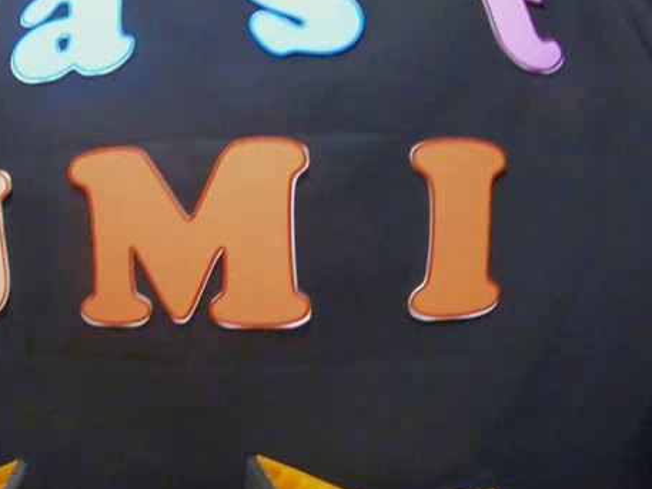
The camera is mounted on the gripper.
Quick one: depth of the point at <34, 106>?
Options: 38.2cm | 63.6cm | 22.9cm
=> 63.6cm
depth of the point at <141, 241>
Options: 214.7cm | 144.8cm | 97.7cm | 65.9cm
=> 65.9cm
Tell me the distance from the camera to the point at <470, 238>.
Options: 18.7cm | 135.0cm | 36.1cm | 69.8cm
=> 69.8cm
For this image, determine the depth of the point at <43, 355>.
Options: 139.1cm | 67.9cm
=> 67.9cm
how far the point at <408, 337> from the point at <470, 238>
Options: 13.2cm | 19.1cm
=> 19.1cm
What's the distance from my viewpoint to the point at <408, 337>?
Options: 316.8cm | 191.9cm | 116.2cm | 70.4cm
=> 70.4cm
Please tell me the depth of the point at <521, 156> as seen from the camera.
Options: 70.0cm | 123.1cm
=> 70.0cm
